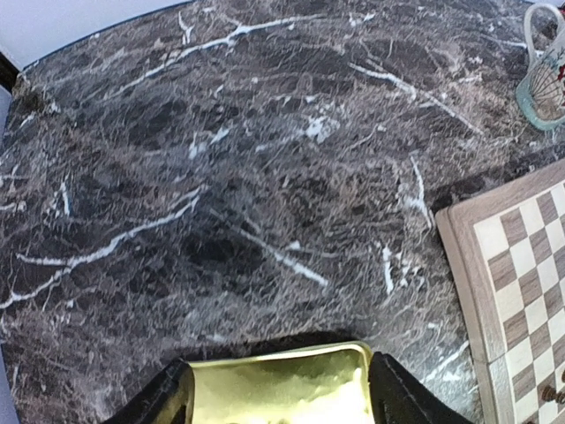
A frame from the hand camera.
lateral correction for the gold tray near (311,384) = right
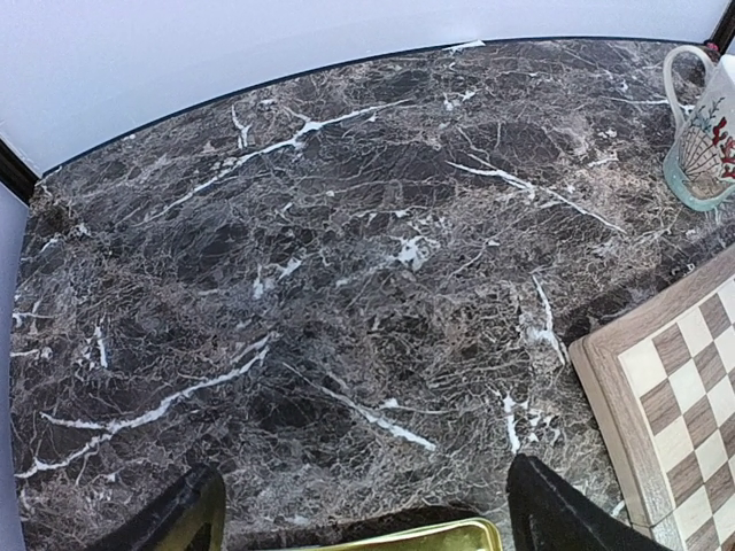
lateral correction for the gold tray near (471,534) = right
